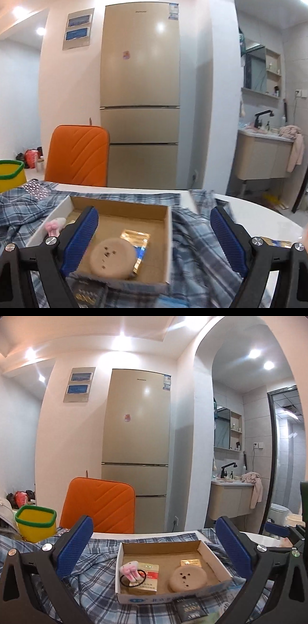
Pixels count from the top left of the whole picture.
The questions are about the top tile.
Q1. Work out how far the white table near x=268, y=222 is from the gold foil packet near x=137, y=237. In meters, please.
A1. 0.326 m

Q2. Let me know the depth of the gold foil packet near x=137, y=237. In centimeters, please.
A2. 26.3 cm

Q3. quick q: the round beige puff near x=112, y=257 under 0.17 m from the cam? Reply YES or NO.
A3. NO

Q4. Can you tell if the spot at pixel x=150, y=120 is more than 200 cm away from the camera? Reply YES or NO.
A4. NO

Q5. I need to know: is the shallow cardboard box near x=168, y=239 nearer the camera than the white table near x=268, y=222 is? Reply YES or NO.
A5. YES

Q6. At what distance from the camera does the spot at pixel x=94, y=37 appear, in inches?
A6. 49.1 in

